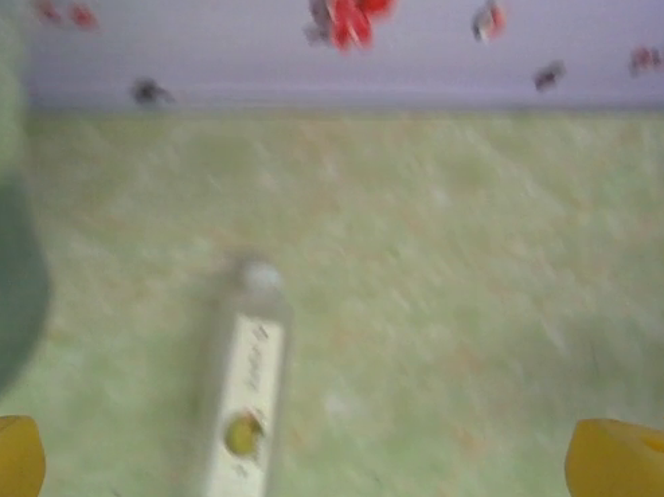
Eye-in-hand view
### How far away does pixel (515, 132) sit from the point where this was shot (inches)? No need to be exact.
25 in.

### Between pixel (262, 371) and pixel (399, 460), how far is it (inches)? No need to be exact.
About 6 in apart.

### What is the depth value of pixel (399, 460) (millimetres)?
417 mm, roughly.

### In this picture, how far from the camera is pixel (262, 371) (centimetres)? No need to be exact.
36 cm or so.

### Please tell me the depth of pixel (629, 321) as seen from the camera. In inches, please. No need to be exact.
Pixel (629, 321) sits about 22 in away.

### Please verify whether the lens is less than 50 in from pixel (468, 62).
yes

